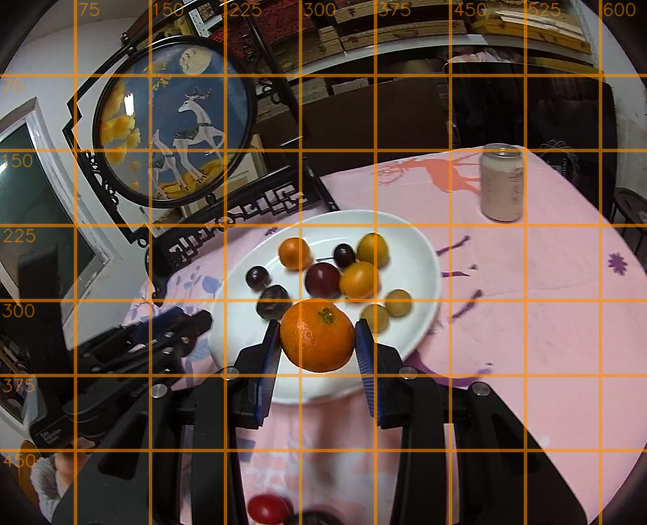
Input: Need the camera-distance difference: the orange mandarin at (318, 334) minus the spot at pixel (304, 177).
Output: -299 millimeters
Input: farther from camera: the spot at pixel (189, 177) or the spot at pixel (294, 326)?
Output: the spot at pixel (189, 177)
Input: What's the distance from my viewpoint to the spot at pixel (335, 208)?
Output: 382 millimeters
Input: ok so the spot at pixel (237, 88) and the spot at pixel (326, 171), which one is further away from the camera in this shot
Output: the spot at pixel (326, 171)
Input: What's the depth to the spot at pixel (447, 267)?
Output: 242 millimeters
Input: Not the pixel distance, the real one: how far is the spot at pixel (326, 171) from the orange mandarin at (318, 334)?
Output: 1093 millimeters
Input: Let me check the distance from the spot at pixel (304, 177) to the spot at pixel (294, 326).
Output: 344 millimeters
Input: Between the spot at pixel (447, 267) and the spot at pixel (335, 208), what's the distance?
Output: 200 millimeters
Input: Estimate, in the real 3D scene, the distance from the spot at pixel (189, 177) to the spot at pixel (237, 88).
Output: 170 millimeters
